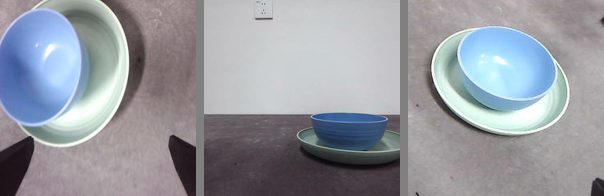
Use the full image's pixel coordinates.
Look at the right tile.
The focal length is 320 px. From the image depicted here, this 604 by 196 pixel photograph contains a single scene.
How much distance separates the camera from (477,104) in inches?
16.99

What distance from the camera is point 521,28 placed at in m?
0.581

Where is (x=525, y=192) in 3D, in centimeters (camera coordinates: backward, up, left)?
(-37.6, -11.2, -2.4)

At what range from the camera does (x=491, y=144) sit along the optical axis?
0.405m

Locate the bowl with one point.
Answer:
(505, 67)

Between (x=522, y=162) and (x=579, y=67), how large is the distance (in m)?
0.226

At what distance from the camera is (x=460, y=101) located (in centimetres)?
42.5

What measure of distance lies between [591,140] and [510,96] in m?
0.127

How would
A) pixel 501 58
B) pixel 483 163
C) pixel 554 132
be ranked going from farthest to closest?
pixel 501 58 → pixel 554 132 → pixel 483 163

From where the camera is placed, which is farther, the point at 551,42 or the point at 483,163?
the point at 551,42

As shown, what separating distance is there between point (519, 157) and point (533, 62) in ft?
0.472

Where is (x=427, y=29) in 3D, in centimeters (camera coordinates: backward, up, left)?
(-51.2, 11.1, 12.7)

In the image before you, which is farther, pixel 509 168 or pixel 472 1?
pixel 472 1

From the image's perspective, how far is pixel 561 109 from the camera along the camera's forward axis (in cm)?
44.3

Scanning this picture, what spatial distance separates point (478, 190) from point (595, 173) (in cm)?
15.9

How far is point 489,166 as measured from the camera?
0.383 m

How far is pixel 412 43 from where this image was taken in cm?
48.2

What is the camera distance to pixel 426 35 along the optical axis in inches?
19.76
